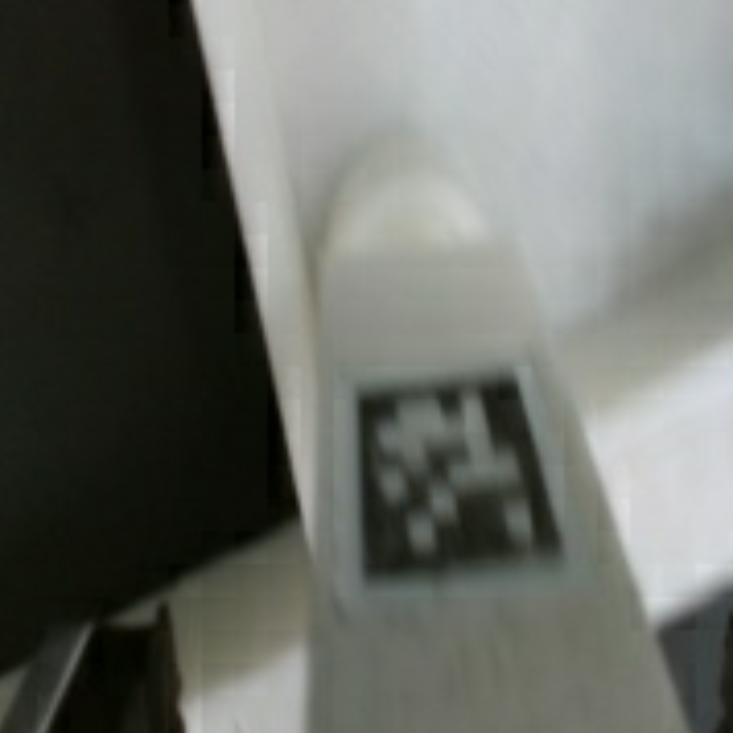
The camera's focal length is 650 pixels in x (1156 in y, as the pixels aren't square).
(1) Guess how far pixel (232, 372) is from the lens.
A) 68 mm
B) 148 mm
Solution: B) 148 mm
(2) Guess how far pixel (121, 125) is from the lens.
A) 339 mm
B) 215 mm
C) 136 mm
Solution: C) 136 mm
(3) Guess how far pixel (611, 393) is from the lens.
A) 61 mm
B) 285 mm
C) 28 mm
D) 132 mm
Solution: D) 132 mm
